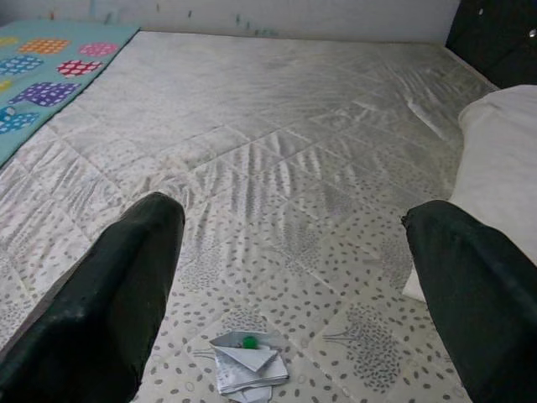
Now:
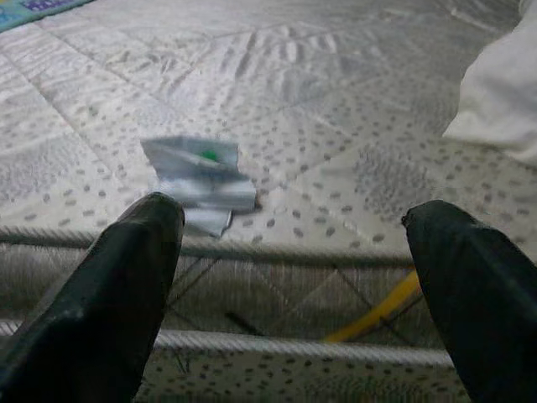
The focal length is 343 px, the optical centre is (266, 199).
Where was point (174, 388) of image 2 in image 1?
out of view
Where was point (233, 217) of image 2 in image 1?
[272, 389]
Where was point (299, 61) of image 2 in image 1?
[293, 194]
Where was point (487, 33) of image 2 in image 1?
[436, 142]
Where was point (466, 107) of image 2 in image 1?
hidden
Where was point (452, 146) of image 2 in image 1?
[408, 304]
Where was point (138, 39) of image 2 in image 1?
[152, 157]
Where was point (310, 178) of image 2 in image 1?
[316, 345]
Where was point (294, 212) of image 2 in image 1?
[311, 381]
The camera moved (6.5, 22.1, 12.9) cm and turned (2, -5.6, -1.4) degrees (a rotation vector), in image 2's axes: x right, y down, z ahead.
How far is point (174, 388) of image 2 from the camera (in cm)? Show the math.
Same point in image 1: out of view, so can't triangulate
Depth by eye ≈ 31.0 cm
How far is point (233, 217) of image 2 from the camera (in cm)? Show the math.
Same point in image 1: (272, 389)
Lens distortion: small
With the camera's turn undone = (272, 389) rotated by (-2, 5.6, 1.4) degrees = (301, 407)
Shift in y = 407 - 217 = 190 px
Pixels from centre = 407 - 199 = 208 px
Depth = (focal length · move down - pixels from centre · move ahead) / shift = (343 · 22.1 - 208 · 12.9) / 190 = (7580.3 - 2683.2) / 190 = 4897.1 / 190 = 25.8 cm
